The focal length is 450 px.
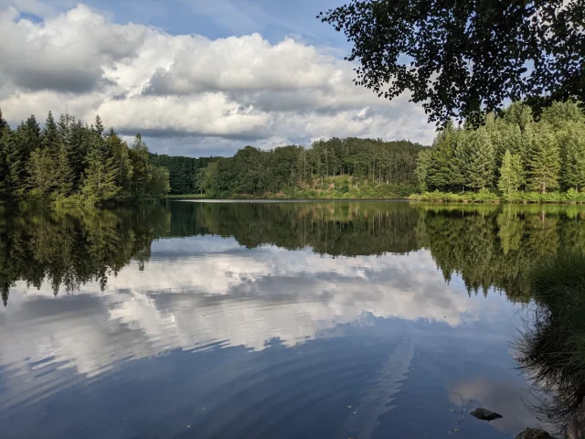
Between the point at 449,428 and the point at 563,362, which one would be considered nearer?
the point at 449,428

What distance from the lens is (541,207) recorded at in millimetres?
65812

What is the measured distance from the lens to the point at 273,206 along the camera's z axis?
257 ft

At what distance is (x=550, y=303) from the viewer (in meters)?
8.78

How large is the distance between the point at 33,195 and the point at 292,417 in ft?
227

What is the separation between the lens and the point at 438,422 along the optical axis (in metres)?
5.86

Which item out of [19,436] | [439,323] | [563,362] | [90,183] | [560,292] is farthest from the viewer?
[90,183]

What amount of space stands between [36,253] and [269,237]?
1403 cm

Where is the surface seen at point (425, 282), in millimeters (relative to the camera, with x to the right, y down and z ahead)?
(4502, 2120, 15227)

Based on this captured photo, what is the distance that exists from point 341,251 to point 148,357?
16381 mm

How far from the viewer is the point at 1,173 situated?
63.4 meters

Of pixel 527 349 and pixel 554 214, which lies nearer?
pixel 527 349

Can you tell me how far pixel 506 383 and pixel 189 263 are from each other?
561 inches

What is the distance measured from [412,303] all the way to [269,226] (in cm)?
2675

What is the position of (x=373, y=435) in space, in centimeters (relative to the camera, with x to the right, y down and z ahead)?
(100, 267, 555)

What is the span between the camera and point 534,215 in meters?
47.2

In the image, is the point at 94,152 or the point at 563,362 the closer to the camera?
the point at 563,362

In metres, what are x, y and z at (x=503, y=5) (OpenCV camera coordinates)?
(3.42, -3.48, 7.31)

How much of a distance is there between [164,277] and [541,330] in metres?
11.7

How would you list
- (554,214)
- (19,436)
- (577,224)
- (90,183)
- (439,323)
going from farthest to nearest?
1. (90,183)
2. (554,214)
3. (577,224)
4. (439,323)
5. (19,436)

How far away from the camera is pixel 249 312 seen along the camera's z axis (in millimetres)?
11242

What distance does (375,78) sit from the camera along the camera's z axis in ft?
34.3

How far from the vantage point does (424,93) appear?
9844 mm
